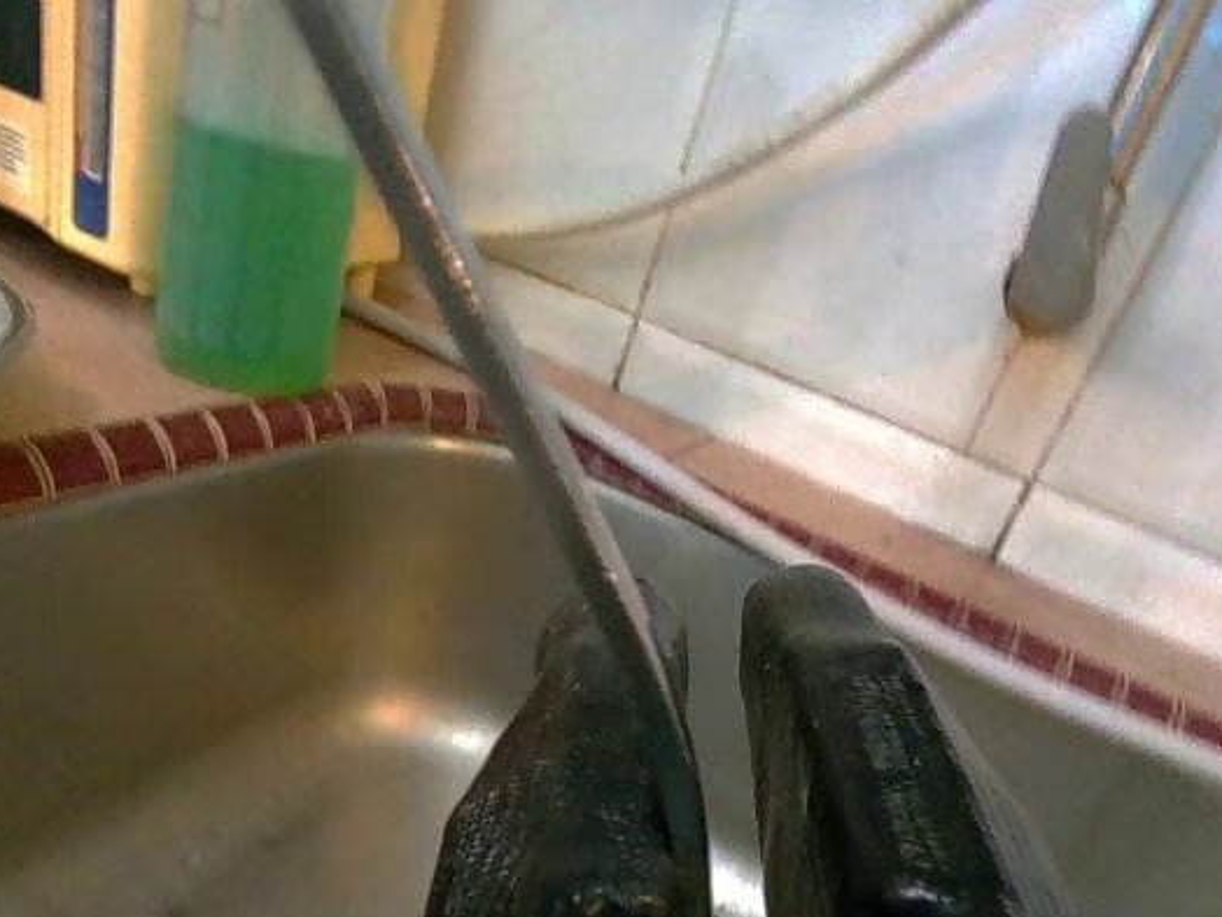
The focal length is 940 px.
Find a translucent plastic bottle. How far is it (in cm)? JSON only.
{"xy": [264, 164], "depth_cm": 28.4}
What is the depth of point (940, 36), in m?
0.314
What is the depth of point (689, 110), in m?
0.405
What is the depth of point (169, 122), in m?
0.294
